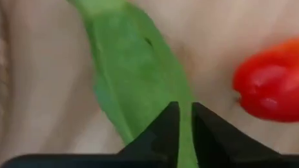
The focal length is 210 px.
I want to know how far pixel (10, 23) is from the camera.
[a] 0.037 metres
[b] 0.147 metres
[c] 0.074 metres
b

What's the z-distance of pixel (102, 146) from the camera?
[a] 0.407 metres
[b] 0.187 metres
b

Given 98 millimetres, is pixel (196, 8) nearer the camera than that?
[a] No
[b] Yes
a

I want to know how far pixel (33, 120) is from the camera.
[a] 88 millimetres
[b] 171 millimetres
b

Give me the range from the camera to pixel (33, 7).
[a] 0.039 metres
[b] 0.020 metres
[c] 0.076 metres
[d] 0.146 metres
d

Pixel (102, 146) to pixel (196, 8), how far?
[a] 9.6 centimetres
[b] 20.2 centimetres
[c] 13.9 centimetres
c

